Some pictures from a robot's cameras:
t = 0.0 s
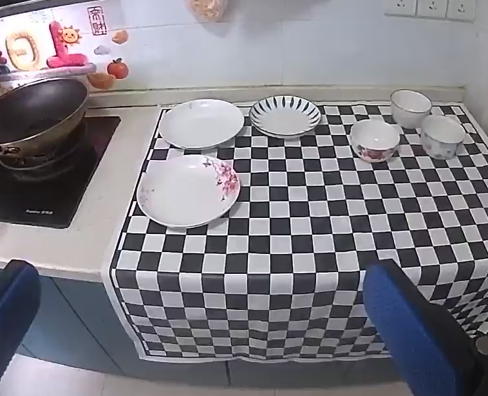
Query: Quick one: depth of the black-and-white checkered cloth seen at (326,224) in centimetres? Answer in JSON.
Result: {"answer_cm": 73.3}
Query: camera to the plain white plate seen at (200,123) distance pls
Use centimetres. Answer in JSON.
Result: {"answer_cm": 98.7}
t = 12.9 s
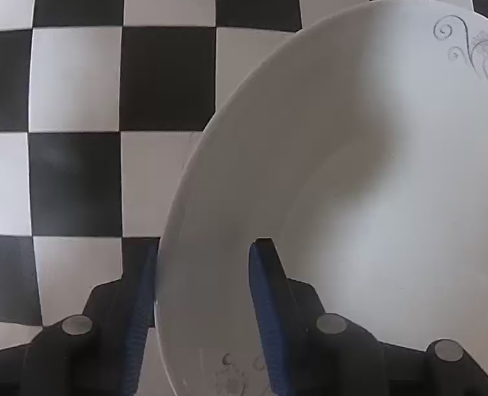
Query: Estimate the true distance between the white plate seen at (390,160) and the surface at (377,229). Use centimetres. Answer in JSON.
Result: {"answer_cm": 3.1}
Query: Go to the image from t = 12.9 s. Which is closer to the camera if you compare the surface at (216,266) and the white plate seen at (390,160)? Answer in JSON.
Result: {"answer": "surface at (216,266)"}
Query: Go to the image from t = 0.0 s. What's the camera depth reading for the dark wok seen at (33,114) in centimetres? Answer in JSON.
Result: {"answer_cm": 88.7}
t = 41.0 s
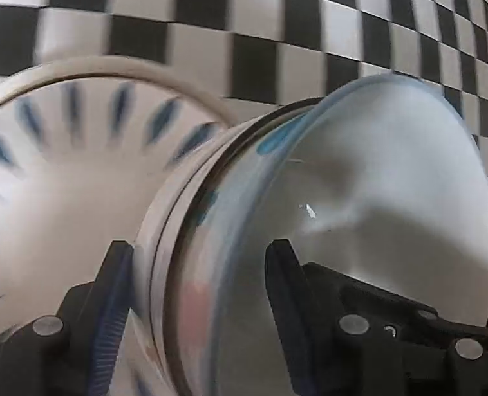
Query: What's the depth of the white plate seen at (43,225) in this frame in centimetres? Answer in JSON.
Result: {"answer_cm": 17.9}
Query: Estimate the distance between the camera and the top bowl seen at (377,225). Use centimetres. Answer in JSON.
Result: {"answer_cm": 16.0}
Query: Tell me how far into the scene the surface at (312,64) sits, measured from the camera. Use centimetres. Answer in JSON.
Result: {"answer_cm": 26.7}
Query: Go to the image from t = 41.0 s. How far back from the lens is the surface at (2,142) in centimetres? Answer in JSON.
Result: {"answer_cm": 15.4}
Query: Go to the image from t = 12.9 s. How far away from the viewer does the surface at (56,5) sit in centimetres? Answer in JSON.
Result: {"answer_cm": 13.9}
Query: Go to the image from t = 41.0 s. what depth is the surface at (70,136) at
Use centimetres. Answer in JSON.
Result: {"answer_cm": 17.6}
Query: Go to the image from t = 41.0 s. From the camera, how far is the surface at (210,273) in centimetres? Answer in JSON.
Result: {"answer_cm": 8.2}
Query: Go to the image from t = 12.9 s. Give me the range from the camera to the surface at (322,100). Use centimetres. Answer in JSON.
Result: {"answer_cm": 13.8}
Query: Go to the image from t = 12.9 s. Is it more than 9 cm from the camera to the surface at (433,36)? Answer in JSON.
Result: {"answer": true}
